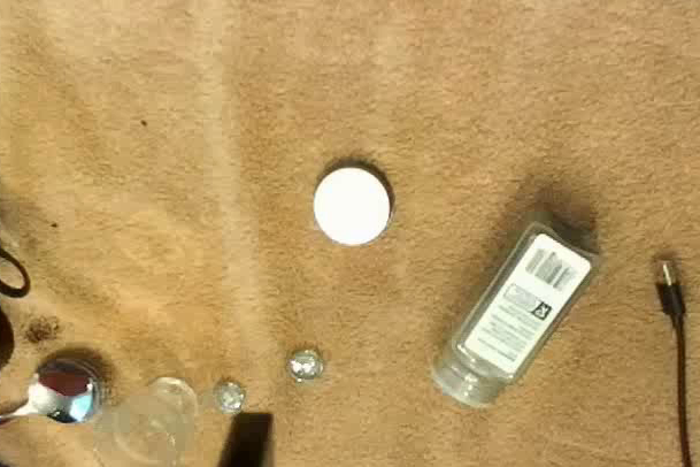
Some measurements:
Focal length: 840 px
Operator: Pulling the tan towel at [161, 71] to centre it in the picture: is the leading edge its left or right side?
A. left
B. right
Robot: B.
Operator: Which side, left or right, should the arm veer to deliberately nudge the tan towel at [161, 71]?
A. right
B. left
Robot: B.
